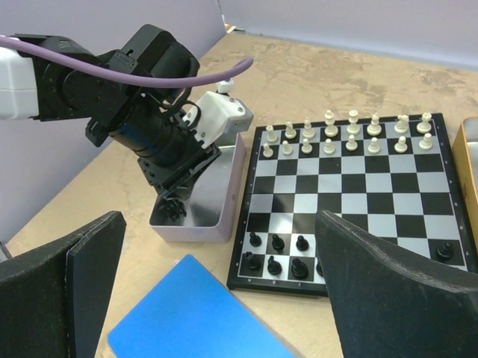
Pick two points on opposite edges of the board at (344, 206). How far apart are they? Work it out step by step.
True span ≈ 28.0 cm
Endpoints: (239, 215), (461, 197)
Span in pixels = sqrt((461 - 239)^2 + (215 - 197)^2) = 223 px
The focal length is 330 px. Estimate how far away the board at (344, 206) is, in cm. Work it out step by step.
Distance from the camera = focal length * true span / span in pixels = 330 * 28.0 / 223 = 41.4 cm
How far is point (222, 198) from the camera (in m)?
0.52
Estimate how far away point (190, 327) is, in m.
0.41
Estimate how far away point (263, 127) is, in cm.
56.4
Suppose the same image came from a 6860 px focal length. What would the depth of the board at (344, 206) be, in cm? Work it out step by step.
Distance from the camera = focal length * true span / span in pixels = 6860 * 28.0 / 223 = 861.3 cm
